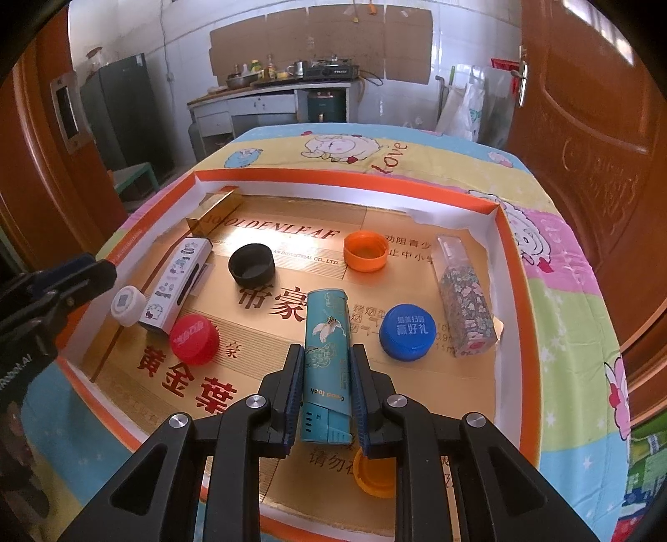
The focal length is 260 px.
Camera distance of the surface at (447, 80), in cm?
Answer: 127.9
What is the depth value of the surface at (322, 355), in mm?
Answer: 119
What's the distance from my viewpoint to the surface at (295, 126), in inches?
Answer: 16.5
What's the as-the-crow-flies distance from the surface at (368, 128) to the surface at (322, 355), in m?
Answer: 0.416
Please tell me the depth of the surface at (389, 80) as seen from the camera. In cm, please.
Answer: 139.2
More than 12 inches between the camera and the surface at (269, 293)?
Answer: No
